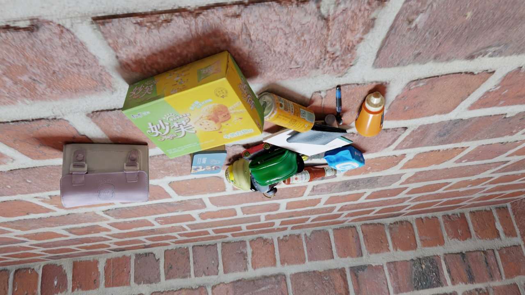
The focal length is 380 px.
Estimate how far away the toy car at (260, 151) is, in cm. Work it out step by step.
Endpoints: (242, 157), (273, 145)
Real size ≈ 9.4 cm
Apparent size = √((273 − 242)² + (157 − 145)²) = 33 px
Depth = focal length × real size / apparent size = 380 × 9.4 / 33 = 108.2 cm
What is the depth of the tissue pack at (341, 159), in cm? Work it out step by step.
Endpoints: (327, 164), (362, 154)
Real size ≈ 11.7 cm
Apparent size = √((362 − 327)² + (164 − 154)²) = 36 px
Depth = focal length × real size / apparent size = 380 × 11.7 / 36 = 123.5 cm
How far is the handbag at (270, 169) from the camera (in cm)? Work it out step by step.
Endpoints: (250, 174), (297, 155)
Real size ≈ 14.4 cm
Apparent size = √((297 − 250)² + (174 − 155)²) = 51 px
Depth = focal length × real size / apparent size = 380 × 14.4 / 51 = 107.3 cm
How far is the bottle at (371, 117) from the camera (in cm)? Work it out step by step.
Endpoints: (379, 92), (363, 136)
Real size ≈ 10.9 cm
Apparent size = √((379 − 363)² + (136 − 92)²) = 47 px
Depth = focal length × real size / apparent size = 380 × 10.9 / 47 = 88.1 cm
